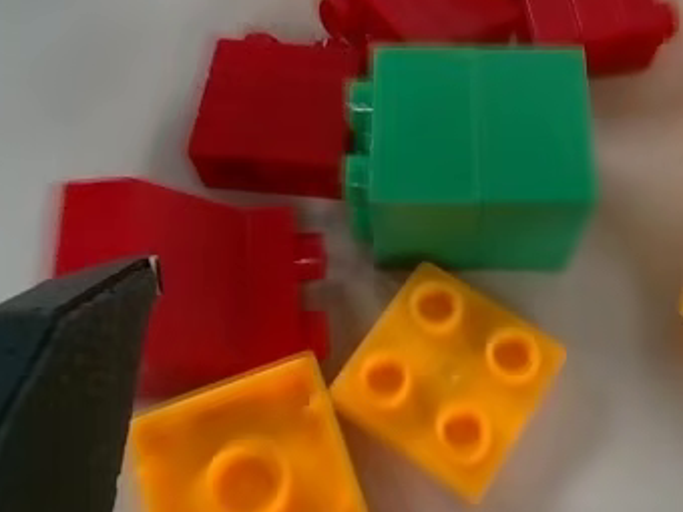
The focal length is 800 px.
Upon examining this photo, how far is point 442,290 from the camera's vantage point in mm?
132

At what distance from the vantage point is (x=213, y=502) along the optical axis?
0.11 metres

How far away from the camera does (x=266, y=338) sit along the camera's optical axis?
12.9 cm

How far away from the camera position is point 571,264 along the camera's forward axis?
145 millimetres

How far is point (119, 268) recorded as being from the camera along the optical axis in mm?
98

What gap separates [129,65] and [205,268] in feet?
0.20

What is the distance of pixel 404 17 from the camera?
149 millimetres

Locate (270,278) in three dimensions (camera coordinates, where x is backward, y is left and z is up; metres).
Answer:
(-0.134, 0.012, -0.004)

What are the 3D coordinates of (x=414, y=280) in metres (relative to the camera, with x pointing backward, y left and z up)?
(-0.134, -0.013, -0.004)

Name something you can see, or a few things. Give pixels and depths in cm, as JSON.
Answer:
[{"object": "green block", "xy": [471, 151], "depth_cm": 12.3}]

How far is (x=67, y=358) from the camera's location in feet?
0.25

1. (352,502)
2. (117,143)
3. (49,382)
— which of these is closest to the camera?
(49,382)

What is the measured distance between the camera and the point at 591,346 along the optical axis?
0.14 m

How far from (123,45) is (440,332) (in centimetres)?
9.5

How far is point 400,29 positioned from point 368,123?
0.03m

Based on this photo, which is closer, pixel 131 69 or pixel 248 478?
pixel 248 478

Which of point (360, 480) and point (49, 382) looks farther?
point (360, 480)

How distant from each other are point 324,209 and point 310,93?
2.2 centimetres
